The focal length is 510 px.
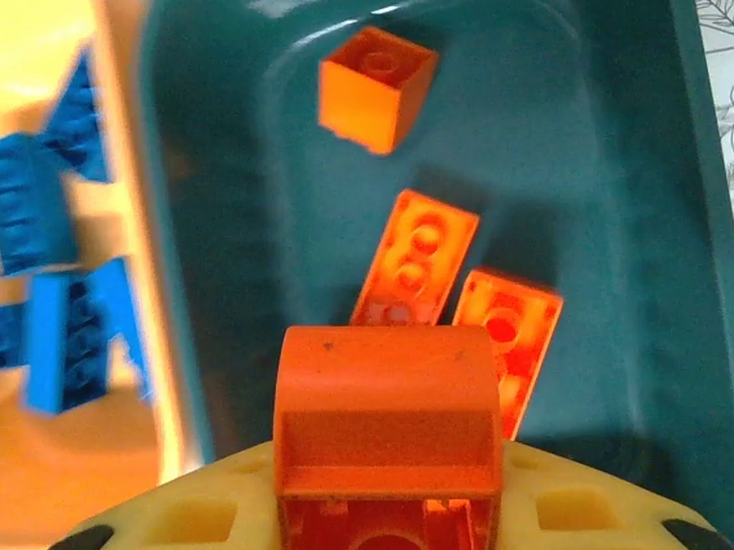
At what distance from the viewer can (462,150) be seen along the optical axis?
20.0cm

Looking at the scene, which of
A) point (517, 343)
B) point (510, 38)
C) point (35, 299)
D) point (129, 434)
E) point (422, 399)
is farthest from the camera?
point (129, 434)

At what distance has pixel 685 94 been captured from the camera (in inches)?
5.04

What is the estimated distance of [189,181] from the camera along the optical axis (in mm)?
181

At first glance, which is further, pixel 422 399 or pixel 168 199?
pixel 168 199

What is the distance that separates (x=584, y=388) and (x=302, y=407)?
0.158 m

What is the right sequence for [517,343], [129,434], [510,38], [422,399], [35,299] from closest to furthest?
[422,399]
[517,343]
[510,38]
[35,299]
[129,434]

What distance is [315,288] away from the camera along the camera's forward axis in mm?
221

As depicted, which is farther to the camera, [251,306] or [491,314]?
[251,306]

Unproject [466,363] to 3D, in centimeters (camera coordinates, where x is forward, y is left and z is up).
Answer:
(7.0, -1.4, -1.2)

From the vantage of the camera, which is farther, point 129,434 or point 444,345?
point 129,434

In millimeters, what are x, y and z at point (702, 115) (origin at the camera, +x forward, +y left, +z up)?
(125, -85, 40)

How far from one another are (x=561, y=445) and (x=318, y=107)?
0.555 feet

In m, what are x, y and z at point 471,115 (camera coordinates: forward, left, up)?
(0.197, -0.041, 0.063)

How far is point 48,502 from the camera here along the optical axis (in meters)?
0.234

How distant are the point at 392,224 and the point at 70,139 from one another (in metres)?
0.152

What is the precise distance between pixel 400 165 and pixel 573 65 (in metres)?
0.074

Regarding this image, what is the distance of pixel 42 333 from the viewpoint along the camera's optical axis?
8.93 inches

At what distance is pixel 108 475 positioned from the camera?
0.250 metres

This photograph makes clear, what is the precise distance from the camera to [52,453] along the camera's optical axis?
0.270 meters

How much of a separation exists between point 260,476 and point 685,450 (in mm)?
151

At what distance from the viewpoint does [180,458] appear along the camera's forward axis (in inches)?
6.89

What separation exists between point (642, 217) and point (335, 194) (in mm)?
118
